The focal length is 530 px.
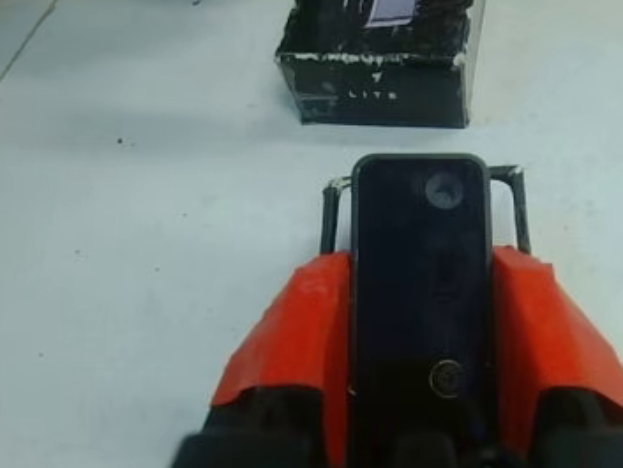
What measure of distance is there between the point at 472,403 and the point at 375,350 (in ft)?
0.074

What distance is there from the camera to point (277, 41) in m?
0.220

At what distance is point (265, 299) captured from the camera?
0.526 ft

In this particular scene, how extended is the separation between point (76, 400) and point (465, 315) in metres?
0.114

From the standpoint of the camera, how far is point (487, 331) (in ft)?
0.337

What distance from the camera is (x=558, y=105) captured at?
17.1 centimetres

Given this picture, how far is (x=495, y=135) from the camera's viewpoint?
0.563 ft

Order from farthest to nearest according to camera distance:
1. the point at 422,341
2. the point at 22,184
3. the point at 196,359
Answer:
1. the point at 22,184
2. the point at 196,359
3. the point at 422,341

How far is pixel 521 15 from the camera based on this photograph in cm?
19.7

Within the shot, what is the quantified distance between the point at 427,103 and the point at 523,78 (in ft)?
0.124

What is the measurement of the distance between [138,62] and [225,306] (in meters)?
0.115

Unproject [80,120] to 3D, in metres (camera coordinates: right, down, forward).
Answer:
(-0.081, -0.039, 0.218)

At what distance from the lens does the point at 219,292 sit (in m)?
0.165

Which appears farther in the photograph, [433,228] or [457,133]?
[457,133]

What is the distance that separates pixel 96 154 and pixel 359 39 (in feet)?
0.330

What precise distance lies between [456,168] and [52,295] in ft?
0.431

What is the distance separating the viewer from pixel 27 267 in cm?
18.7

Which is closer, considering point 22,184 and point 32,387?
point 32,387

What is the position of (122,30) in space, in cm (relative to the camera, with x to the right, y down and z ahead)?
(-7.2, -7.9, 24.0)

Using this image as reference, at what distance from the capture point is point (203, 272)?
0.171 m

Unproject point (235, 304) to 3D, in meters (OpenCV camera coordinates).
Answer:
(-0.022, 0.021, 0.162)

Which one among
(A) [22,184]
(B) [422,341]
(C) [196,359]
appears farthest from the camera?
(A) [22,184]

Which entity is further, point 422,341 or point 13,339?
point 13,339
